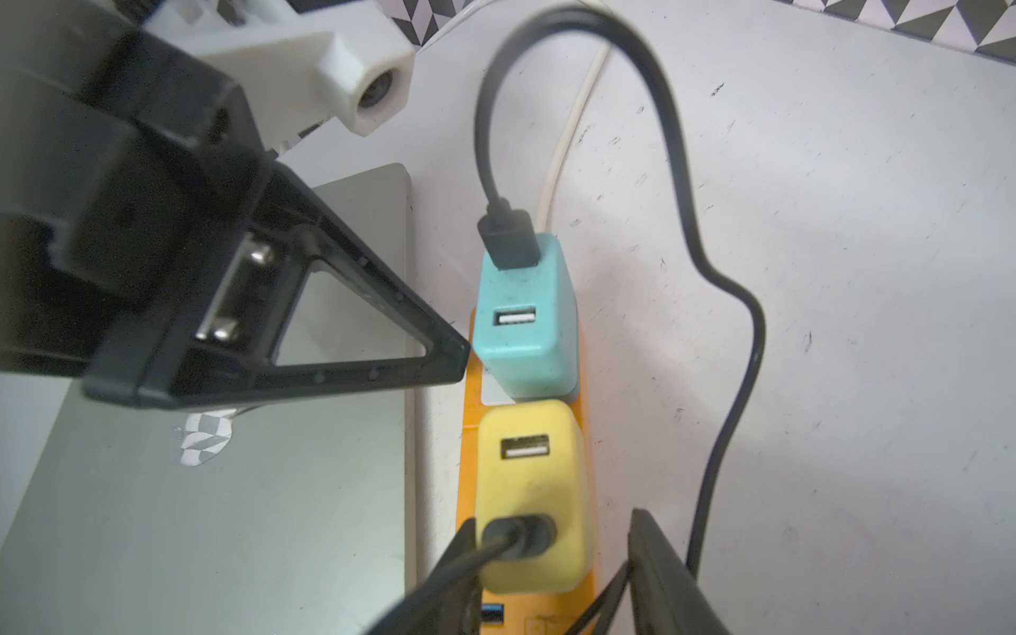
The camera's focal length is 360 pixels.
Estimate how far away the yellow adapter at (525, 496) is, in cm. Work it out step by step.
Physical span ≈ 2.8 cm
Opposite edges: (476, 499), (590, 494)
Span in pixels = √((590 − 476)² + (499 − 494)²) = 114 px
Depth = focal length × physical span / span in pixels = 360 × 2.8 / 114 = 8.8 cm
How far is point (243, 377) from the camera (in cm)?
9.5
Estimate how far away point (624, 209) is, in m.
0.21
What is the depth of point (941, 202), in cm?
18.3
